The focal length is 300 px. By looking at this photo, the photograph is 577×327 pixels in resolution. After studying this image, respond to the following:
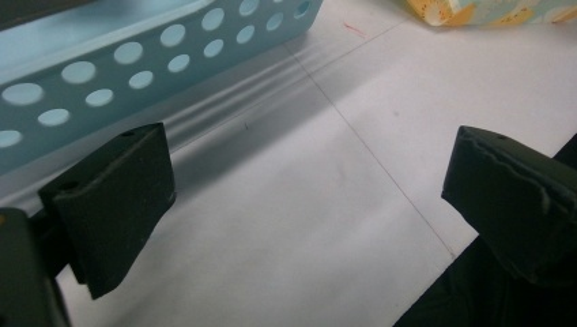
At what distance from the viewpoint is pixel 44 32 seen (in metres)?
0.126

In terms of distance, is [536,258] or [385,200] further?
[385,200]

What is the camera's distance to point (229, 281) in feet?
0.366

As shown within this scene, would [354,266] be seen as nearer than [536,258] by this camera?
No

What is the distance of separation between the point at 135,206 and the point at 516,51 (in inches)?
8.88

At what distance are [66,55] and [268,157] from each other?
77mm

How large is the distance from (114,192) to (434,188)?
0.433 feet

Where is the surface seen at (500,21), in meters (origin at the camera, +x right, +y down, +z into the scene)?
(0.130, -0.087, 0.179)

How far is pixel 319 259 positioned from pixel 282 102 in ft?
0.237

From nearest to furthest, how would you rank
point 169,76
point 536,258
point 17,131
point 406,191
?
1. point 536,258
2. point 17,131
3. point 169,76
4. point 406,191

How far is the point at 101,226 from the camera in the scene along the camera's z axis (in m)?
0.060

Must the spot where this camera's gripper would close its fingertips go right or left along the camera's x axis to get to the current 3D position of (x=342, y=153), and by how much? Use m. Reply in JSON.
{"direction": "right", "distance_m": 0.020}

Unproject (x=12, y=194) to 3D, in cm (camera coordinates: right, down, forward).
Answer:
(-9.9, 1.1, 10.6)

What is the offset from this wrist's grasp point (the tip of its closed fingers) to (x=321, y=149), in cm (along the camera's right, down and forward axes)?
(1.1, -0.2, 2.9)

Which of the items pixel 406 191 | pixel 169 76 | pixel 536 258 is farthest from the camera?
pixel 406 191

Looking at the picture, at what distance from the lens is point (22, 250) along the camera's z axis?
4.8 centimetres

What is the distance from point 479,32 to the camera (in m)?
0.181

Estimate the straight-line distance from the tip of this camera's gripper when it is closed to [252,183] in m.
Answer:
0.030

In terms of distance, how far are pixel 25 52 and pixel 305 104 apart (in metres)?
0.121

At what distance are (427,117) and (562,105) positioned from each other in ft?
0.307

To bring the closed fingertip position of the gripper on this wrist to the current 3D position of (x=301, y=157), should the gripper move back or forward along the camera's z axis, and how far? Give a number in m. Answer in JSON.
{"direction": "forward", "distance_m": 0.025}

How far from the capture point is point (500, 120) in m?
0.162

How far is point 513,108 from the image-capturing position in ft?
0.546

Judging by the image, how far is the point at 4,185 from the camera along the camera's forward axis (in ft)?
0.346

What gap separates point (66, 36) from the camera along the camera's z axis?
0.127 meters

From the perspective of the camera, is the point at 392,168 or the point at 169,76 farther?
the point at 392,168

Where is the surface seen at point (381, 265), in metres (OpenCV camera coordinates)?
(0.039, 0.043, 0.124)
